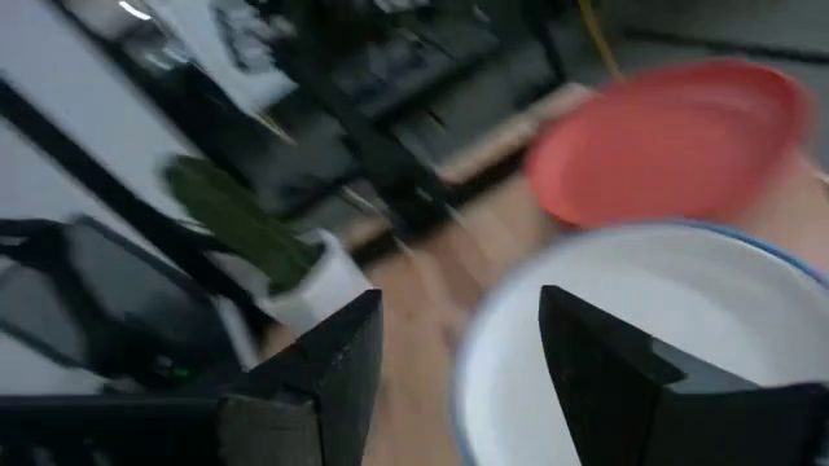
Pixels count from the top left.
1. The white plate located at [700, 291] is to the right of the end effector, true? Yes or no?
yes
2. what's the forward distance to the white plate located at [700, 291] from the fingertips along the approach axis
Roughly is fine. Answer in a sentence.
It's 0.12 m.
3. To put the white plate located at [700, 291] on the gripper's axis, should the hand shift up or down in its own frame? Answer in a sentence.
It's down in the gripper's frame.
